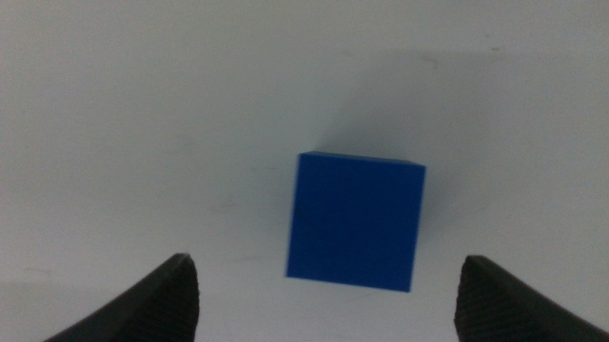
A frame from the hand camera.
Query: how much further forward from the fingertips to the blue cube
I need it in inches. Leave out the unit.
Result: 1.8
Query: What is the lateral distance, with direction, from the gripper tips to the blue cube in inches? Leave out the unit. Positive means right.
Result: 0.5
